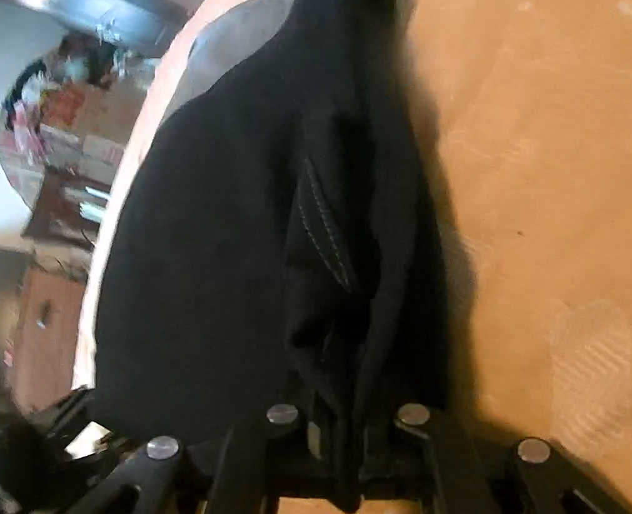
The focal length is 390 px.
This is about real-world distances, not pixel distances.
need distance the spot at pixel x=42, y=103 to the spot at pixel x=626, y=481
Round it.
224 cm
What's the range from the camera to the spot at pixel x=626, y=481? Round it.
6 cm
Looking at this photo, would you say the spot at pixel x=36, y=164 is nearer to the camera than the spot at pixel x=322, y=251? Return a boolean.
false
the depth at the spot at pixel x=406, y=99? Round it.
15 cm
